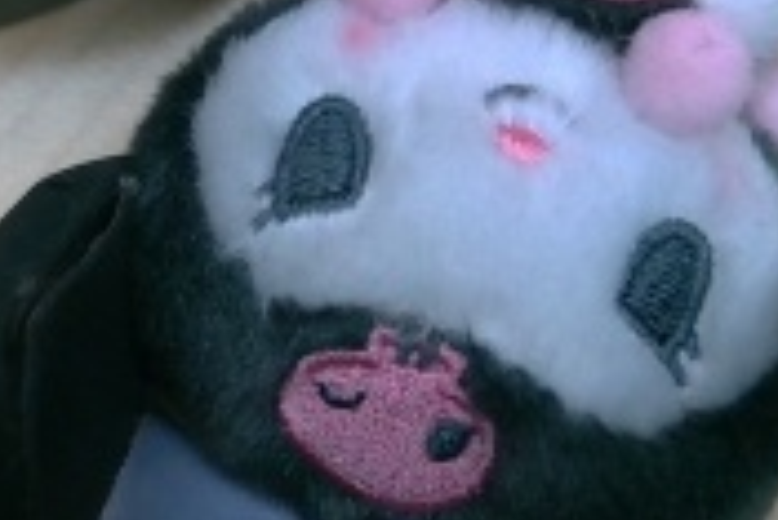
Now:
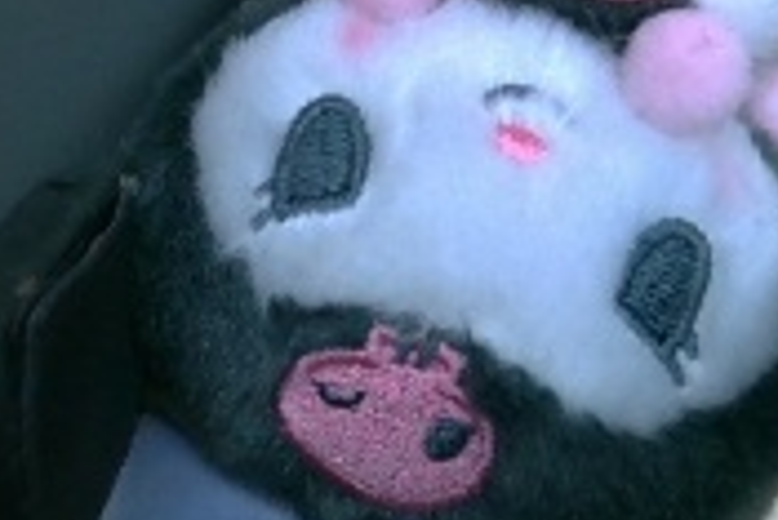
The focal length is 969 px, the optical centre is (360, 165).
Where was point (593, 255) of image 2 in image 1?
moved
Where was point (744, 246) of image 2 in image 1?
moved
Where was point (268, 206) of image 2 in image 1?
moved
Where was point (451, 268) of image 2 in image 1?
moved
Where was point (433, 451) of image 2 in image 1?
moved
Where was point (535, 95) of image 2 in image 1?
moved
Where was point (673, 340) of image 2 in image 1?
moved
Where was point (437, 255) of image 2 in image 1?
moved
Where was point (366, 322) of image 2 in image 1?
moved
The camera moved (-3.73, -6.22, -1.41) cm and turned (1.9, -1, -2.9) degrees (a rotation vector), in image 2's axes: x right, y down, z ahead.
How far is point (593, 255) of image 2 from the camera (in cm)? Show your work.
Same point in image 1: it moved, so can't triangulate
Estimated depth ≈ 6.9 cm
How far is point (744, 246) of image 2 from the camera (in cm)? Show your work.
Same point in image 1: it moved, so can't triangulate
Estimated depth ≈ 7.3 cm
